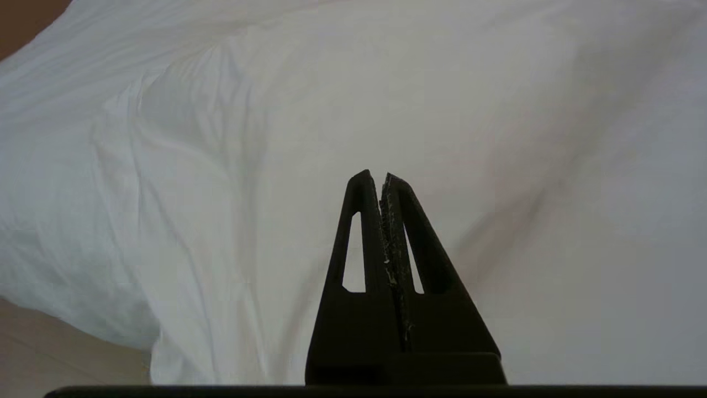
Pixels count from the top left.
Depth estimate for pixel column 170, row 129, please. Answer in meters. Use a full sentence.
Pixel column 170, row 129 sits 0.516 meters from the camera.
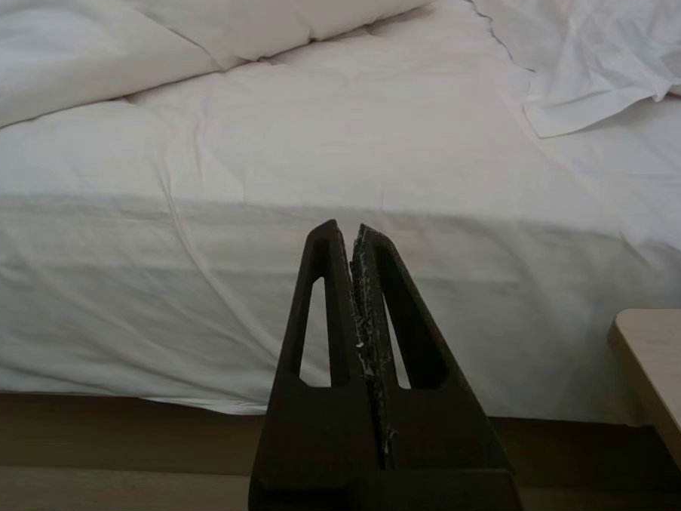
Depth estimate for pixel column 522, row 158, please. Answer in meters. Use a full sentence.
Pixel column 522, row 158 sits 0.405 meters from the camera.
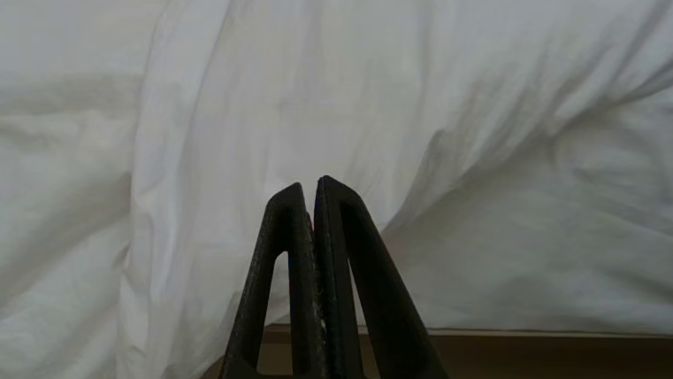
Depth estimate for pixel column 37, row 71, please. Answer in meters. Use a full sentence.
Pixel column 37, row 71 sits 0.409 meters from the camera.
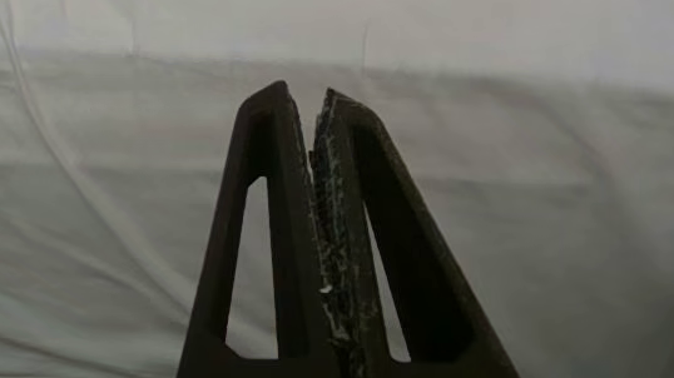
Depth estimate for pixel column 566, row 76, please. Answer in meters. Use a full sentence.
Pixel column 566, row 76 sits 0.382 meters from the camera.
